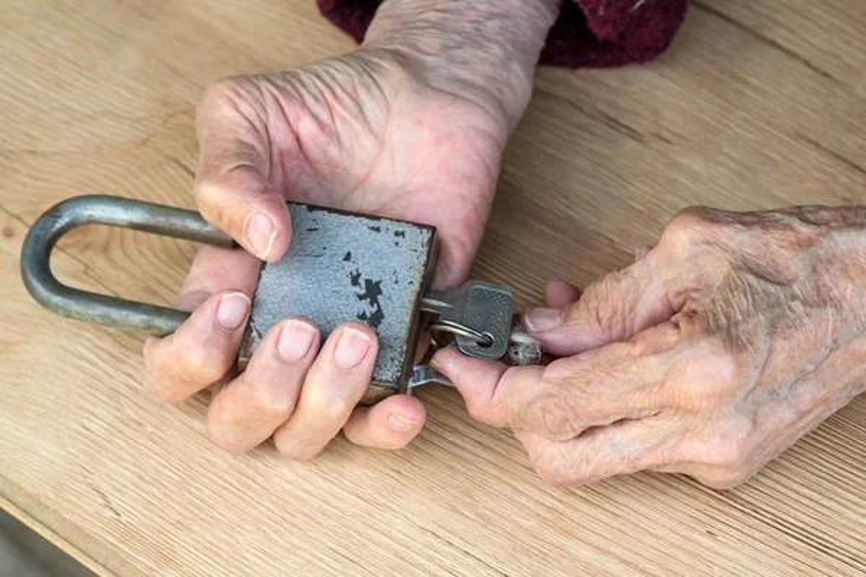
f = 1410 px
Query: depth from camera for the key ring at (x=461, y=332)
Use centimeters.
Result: 48.3 centimeters.
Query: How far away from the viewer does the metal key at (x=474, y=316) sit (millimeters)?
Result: 485 millimeters.
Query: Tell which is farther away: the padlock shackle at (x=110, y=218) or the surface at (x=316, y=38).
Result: The surface at (x=316, y=38).
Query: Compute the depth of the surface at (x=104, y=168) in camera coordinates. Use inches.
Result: 22.0 inches.
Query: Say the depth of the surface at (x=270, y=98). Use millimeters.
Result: 515 millimeters.
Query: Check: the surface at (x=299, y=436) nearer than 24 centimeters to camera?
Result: No.
